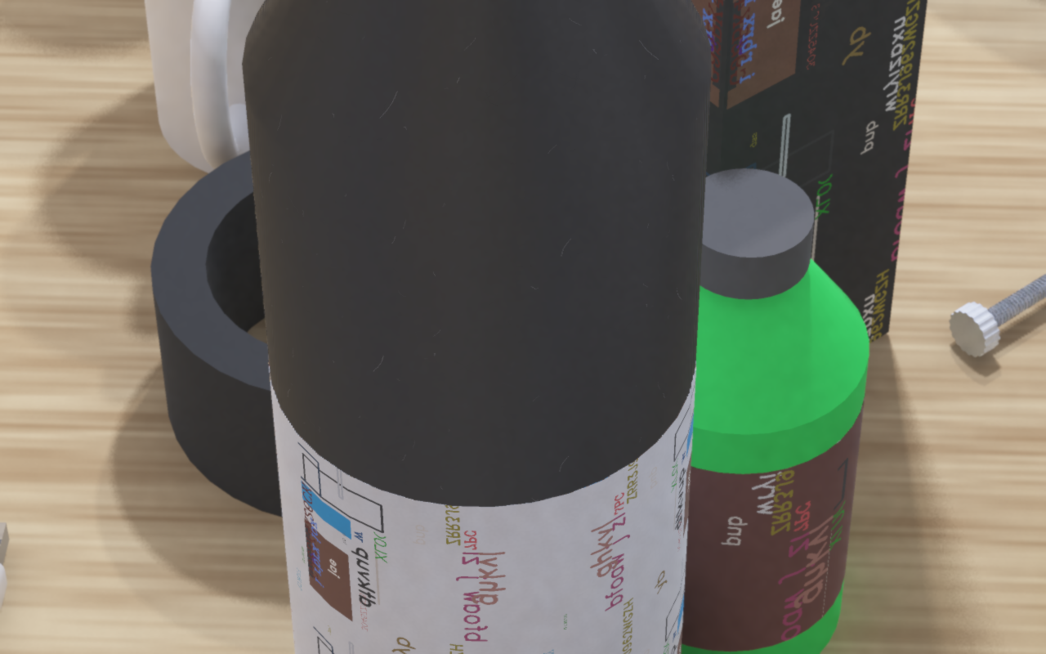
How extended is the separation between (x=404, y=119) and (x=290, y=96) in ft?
0.08

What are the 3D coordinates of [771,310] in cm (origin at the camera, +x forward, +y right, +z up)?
(67.0, 5.7, 0.4)

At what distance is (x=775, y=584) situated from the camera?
2.341 ft

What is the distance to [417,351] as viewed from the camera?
54.8 centimetres

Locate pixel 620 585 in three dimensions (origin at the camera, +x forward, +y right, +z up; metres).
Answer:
(0.608, 0.020, -0.053)

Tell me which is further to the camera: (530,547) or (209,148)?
(209,148)

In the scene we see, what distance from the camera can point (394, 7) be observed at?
0.51 metres

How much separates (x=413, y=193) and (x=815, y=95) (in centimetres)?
23.9

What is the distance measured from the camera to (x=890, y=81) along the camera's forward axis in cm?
75.7

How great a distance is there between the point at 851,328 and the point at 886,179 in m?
0.10

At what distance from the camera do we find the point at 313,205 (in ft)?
1.76

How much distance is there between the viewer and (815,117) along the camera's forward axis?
0.74 metres

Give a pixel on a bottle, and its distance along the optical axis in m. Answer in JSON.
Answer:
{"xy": [770, 427], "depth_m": 0.675}

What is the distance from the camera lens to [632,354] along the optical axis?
0.56m

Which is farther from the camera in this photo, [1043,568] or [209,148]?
[209,148]

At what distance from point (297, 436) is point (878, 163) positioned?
241 mm

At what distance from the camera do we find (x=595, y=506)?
1.918 feet
